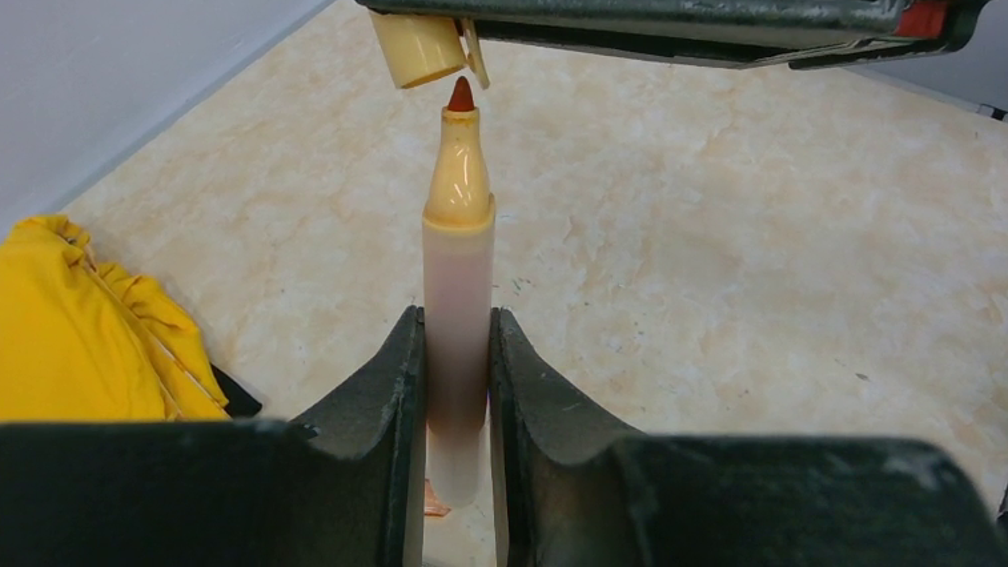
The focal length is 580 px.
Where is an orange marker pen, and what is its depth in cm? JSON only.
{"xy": [461, 198], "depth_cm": 10.7}
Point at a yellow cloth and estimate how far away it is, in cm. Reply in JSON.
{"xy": [57, 338], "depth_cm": 39.9}
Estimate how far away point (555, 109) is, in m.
0.532
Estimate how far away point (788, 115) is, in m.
0.501
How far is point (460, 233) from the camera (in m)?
0.108
